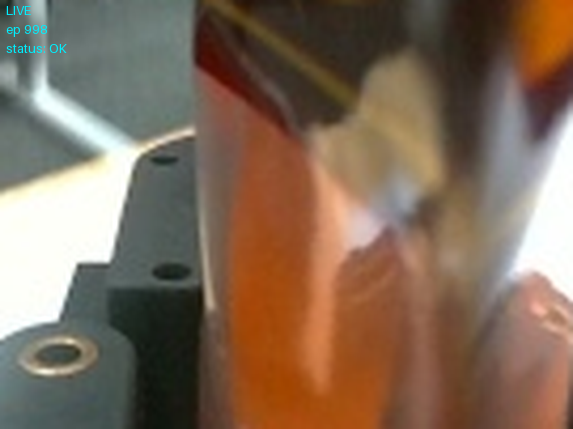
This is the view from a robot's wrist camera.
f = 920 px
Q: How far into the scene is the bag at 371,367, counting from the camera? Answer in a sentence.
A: It's 6.2 centimetres away.
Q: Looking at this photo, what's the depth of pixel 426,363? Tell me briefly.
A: Estimated at 6.2 centimetres.
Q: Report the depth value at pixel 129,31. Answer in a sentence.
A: Pixel 129,31 sits about 232.1 centimetres away.
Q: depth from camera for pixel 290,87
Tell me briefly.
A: 6.2 centimetres.
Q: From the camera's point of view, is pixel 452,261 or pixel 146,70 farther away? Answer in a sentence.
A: Pixel 146,70 is the more distant one.
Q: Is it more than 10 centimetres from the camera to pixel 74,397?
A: No
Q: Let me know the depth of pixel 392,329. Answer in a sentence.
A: The camera is 6.2 centimetres from pixel 392,329.
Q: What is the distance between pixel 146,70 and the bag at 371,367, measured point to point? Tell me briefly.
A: Approximately 212.5 centimetres.
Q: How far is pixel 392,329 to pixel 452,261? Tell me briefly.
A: Around 0.6 centimetres.
